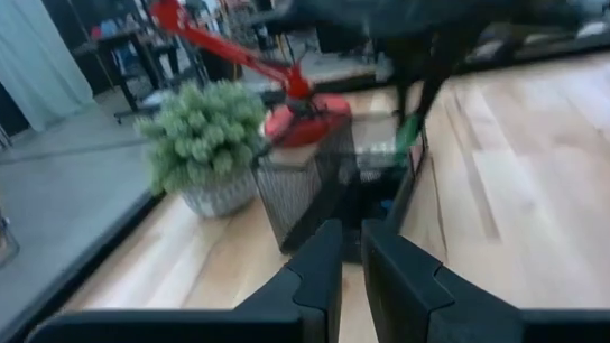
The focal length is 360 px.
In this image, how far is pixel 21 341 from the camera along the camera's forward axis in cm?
33.3

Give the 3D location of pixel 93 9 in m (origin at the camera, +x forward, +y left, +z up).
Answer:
(3.793, 2.184, 1.677)

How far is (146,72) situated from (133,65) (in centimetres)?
18.0

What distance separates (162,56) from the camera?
367.7cm

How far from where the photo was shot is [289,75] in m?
0.597

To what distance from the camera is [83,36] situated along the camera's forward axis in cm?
407.7

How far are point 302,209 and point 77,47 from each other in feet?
15.722

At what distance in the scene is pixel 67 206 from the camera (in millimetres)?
2510

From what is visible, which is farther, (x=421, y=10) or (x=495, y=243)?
(x=495, y=243)

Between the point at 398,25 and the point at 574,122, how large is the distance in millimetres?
340

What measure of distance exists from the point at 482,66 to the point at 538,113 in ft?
0.702

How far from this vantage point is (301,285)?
0.066m

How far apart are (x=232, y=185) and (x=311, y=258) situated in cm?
34.3

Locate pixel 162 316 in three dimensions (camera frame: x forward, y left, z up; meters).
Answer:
(0.035, 0.014, -0.014)

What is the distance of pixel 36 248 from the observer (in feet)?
7.003

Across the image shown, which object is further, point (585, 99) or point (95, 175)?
point (95, 175)

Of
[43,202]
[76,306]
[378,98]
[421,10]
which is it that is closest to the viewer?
[421,10]

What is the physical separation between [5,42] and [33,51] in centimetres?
22.6

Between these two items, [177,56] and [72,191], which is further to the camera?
[177,56]

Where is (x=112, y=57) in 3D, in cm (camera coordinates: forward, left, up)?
(366.3, 191.5, 113.6)

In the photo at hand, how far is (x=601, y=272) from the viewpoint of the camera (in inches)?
9.92

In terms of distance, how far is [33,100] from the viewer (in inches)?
155.65

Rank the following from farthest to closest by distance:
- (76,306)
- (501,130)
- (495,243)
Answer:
(501,130)
(76,306)
(495,243)
